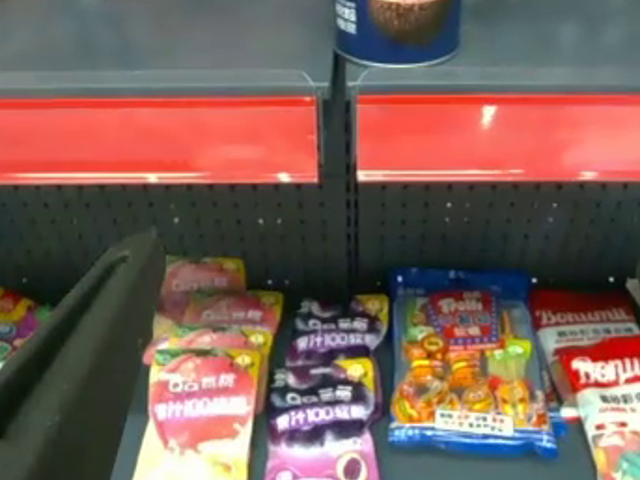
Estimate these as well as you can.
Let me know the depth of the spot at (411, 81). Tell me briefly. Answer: Estimated at 28.3 centimeters.
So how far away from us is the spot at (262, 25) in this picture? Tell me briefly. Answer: It's 35.2 centimeters away.
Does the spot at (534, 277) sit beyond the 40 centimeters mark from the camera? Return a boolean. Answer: True
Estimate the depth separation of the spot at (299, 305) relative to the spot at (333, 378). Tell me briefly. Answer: Roughly 10.1 centimeters farther from the camera.
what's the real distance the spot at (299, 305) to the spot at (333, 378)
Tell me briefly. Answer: I'd say 12.7 centimeters.
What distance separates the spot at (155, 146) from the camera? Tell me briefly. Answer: Somewhere near 29.6 centimeters.
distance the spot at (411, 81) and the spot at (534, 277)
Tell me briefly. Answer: About 53.0 centimeters apart.
